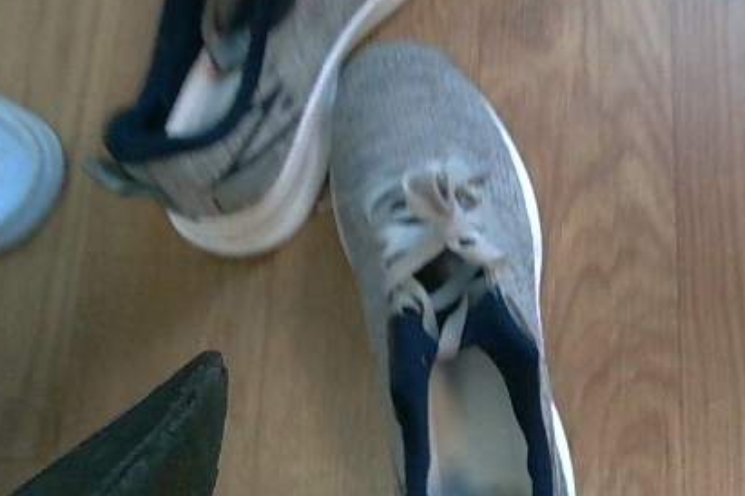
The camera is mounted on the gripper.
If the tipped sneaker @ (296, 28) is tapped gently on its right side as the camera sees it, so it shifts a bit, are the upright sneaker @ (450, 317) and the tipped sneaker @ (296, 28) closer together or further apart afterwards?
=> further apart
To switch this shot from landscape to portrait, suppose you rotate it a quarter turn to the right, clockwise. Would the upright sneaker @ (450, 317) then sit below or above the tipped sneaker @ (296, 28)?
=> below
